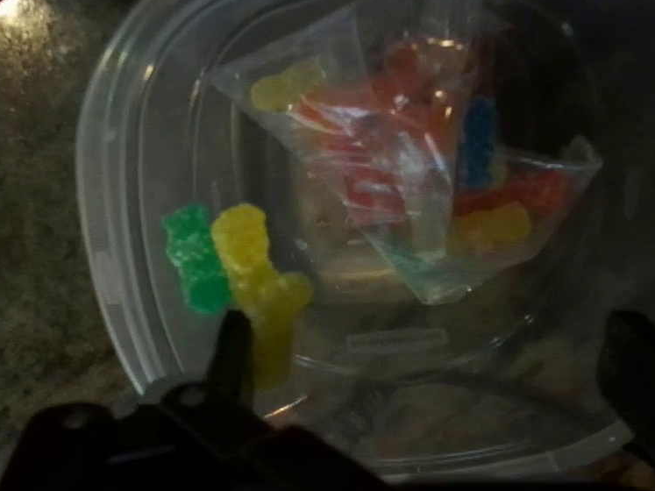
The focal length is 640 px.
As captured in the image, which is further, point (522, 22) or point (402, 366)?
point (402, 366)

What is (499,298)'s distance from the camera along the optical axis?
0.271 meters

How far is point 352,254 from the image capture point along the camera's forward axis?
259mm

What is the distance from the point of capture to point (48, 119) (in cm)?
23.0

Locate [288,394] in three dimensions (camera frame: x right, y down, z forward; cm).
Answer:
(-1.8, 6.7, 28.4)

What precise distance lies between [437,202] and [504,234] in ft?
0.104

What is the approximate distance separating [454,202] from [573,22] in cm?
7.6

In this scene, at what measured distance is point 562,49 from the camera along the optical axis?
234mm

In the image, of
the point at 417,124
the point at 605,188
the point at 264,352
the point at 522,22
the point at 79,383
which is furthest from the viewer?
the point at 79,383

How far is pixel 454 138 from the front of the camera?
0.198 metres

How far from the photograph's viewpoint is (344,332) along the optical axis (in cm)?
27.4

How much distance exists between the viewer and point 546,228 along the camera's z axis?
0.224m

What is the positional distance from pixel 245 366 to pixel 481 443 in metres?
0.194

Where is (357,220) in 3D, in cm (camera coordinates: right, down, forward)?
(1.0, -0.9, 23.0)

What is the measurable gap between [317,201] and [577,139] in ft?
0.308

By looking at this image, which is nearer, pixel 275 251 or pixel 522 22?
pixel 522 22

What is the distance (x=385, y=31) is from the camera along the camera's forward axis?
20.2 centimetres
